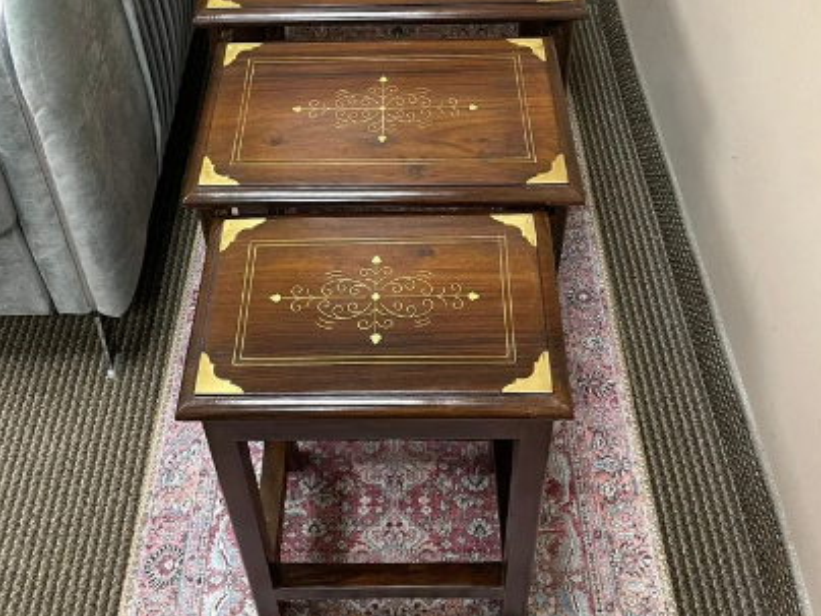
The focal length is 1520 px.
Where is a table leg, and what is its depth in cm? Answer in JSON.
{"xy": [523, 519], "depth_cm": 156.4}
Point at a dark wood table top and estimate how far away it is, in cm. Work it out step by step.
Pixel: (385, 125)
Edge pixels: (202, 125), (567, 125)
Size in pixels = 567 - 202 = 365 px
Actual size ≈ 40.9 cm
Depth = focal length × actual size / size in pixels = 1520 × 40.9 / 365 = 170.3 cm
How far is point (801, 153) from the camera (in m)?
1.705
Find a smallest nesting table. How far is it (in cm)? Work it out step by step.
Pixel: (376, 377)
Edge pixels: (194, 324), (551, 429)
Size in pixels = √((551 - 194)² + (429 - 324)²) = 372 px
Actual size ≈ 37.2 cm
Depth = focal length × actual size / size in pixels = 1520 × 37.2 / 372 = 152.0 cm
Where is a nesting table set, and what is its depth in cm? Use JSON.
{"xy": [385, 155], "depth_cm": 166.3}
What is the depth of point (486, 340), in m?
1.493
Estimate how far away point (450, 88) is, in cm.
173.6
